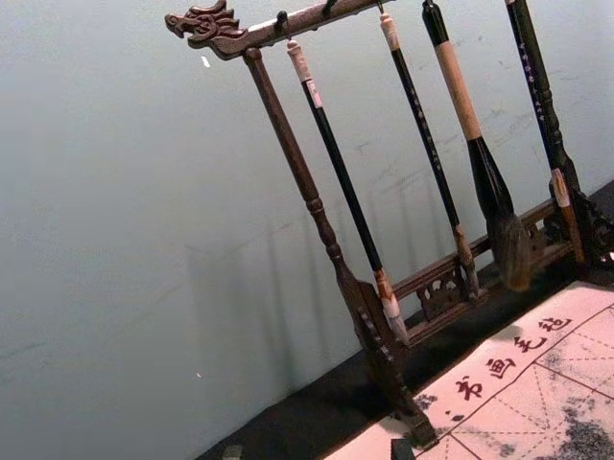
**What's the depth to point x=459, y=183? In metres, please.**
About 0.44 m.

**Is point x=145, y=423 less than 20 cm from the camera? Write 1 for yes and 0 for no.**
0

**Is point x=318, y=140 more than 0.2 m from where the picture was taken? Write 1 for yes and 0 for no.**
1

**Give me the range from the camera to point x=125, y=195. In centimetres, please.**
About 34 cm.

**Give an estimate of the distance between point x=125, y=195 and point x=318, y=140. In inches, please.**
About 8 in.

